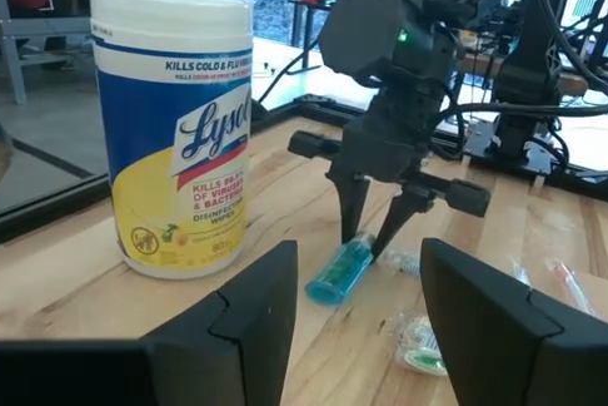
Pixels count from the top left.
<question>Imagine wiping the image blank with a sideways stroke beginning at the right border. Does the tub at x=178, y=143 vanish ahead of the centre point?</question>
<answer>no</answer>
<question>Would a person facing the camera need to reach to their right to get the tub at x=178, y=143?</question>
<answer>yes</answer>
